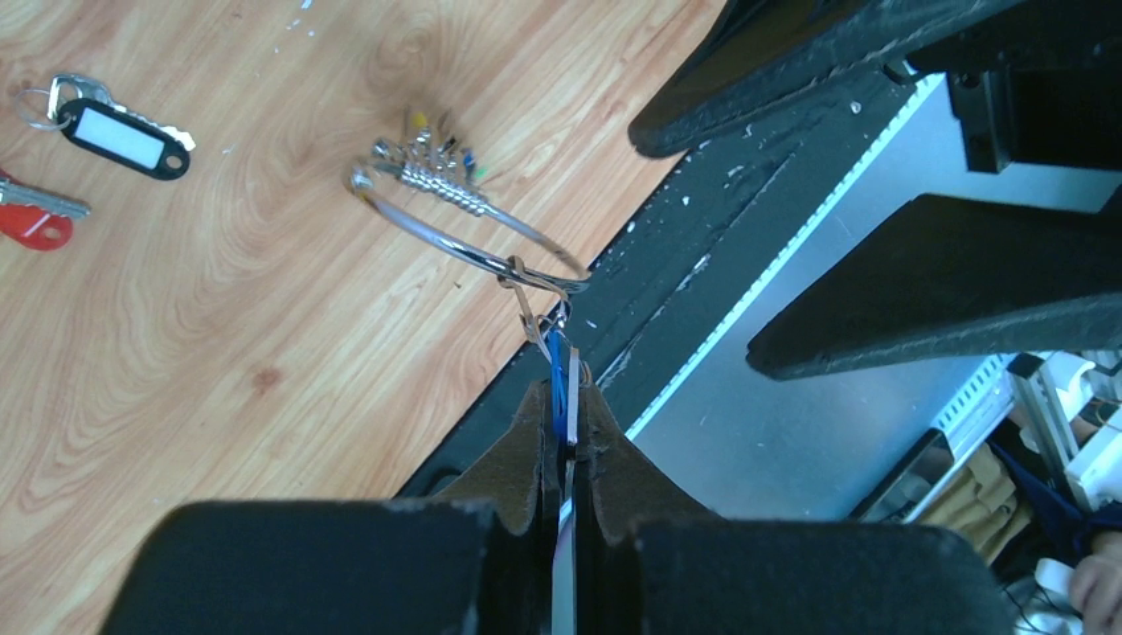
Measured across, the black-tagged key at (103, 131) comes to 2 cm.
